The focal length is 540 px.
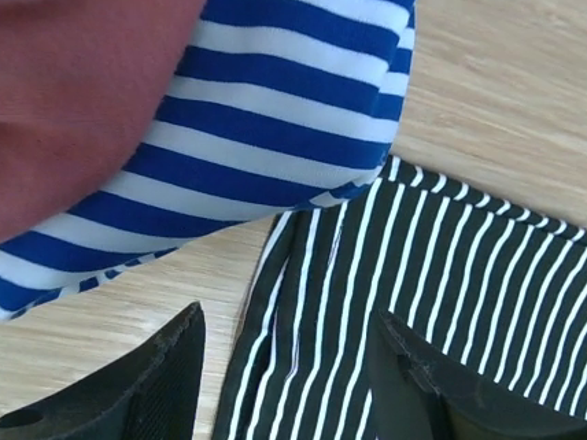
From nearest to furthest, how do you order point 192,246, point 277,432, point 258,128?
point 258,128 → point 192,246 → point 277,432

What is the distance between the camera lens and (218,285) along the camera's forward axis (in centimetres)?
19.4

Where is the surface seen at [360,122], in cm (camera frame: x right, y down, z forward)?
(1.2, -1.7, 9.8)

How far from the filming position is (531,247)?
0.717 feet

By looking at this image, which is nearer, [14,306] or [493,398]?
[493,398]

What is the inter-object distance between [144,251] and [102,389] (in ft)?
0.08

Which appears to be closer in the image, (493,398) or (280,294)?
(493,398)

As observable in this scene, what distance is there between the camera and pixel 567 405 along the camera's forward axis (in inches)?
9.46

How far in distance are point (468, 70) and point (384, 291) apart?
0.09 metres

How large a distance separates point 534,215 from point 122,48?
0.604 feet

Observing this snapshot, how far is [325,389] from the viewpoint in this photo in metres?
0.21

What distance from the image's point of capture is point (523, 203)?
21.4 cm

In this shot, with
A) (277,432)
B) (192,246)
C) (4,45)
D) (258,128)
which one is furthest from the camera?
(277,432)

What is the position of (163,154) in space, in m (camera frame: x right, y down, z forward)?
(-0.022, -0.011, 0.092)

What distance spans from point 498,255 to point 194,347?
0.14 metres

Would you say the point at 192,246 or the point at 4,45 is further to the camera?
the point at 192,246

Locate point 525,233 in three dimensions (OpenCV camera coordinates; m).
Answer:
(0.094, 0.006, 0.216)

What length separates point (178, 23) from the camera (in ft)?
0.27

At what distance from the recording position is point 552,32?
7.82 inches

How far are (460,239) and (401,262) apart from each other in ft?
0.08

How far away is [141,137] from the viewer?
0.291 feet

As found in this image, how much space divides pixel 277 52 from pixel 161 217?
1.35 inches

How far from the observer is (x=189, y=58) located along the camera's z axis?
92mm
